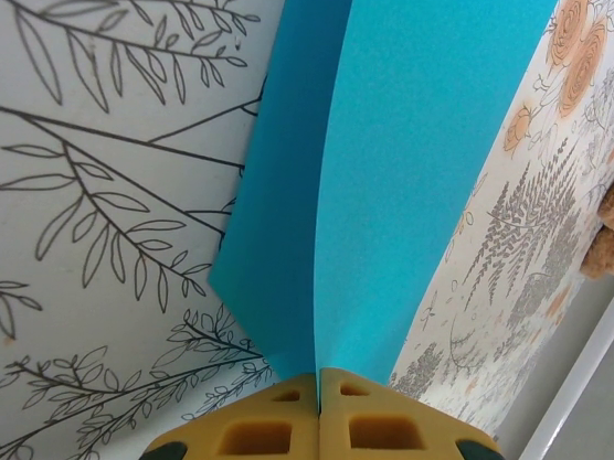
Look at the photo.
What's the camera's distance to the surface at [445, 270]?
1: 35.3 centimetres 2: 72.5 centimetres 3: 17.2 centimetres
3
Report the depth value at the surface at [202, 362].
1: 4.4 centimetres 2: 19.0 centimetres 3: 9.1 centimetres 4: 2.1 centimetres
3
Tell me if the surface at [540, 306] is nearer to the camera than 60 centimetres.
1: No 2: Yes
2
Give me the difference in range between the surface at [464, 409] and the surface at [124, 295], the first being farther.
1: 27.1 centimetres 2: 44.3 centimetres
1
